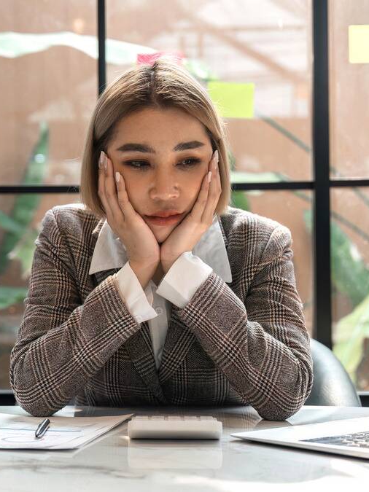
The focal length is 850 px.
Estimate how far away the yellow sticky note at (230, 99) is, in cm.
284.2
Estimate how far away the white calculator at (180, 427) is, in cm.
112.9
